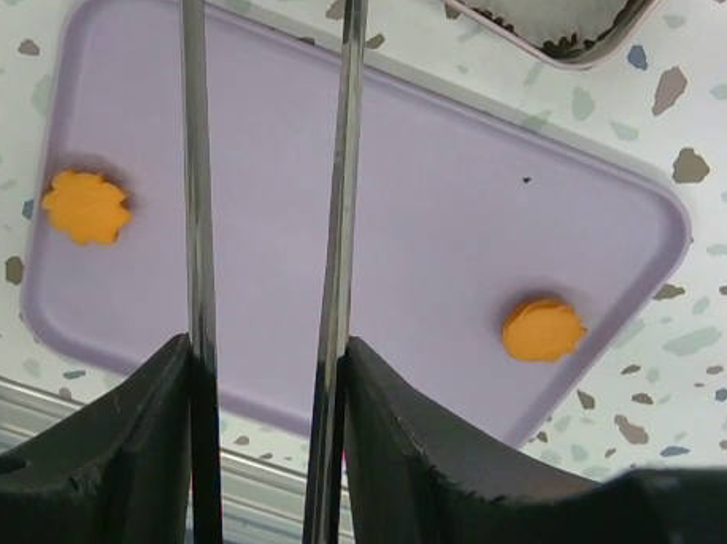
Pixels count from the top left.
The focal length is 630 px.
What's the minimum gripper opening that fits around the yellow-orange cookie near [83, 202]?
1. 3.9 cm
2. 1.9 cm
1

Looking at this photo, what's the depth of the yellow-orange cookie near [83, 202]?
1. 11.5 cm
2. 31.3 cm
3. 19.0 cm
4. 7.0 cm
2

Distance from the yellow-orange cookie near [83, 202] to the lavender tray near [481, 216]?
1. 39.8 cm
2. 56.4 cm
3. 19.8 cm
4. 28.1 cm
3

